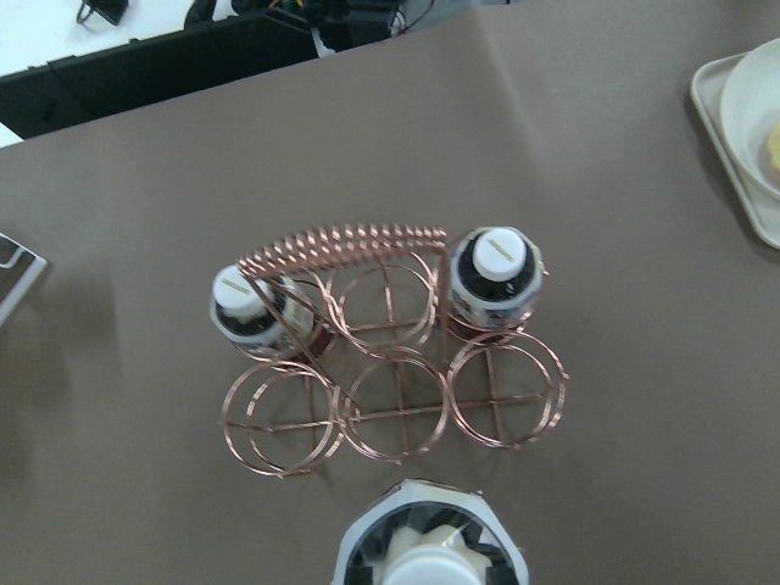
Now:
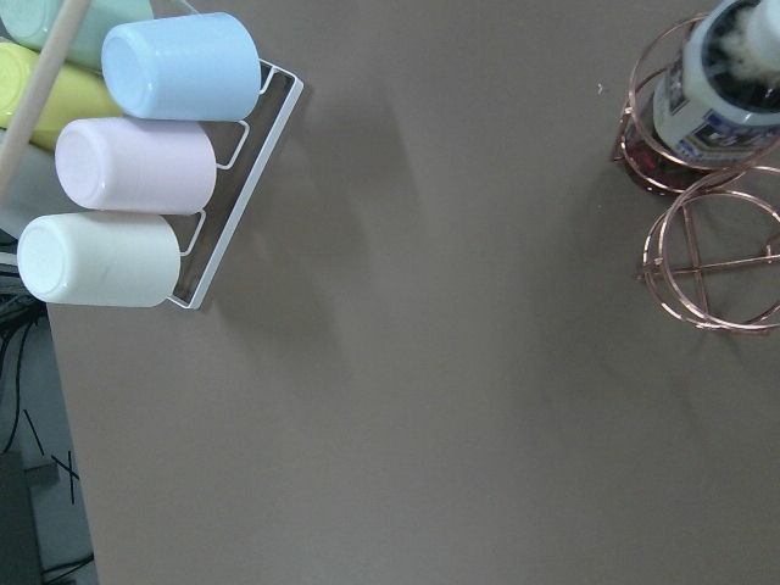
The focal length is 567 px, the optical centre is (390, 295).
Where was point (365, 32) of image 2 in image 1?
[101, 226]
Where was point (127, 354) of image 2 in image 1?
out of view
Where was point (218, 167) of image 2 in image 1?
out of view
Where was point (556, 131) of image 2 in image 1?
hidden
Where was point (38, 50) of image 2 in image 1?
out of view
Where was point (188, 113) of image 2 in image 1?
out of view
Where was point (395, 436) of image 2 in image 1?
out of view
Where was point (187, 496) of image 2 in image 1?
out of view
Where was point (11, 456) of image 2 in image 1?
out of view
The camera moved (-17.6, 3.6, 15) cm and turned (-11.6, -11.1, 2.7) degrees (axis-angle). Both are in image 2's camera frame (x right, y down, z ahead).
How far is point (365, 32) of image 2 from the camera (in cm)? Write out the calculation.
Match in image 1: (101, 226)
Lens distortion: small
With the camera's turn undone = (101, 226) rotated by (11.6, 11.1, -2.7) degrees = (214, 126)
Shift in x = 214 - 365 = -151 px
Pixels from centre = 214 - 390 = -176 px
Depth = (focal length · move right - pixels from centre · move ahead) / shift = (567 · (-17.6) - (-176) · 15) / (-151) = (-9979.2 - (-2640)) / (-151) = -7339.2 / (-151) = 48.6 cm
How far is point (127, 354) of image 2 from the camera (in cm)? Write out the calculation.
Match in image 1: out of view, so can't triangulate
Depth ≈ 53.8 cm
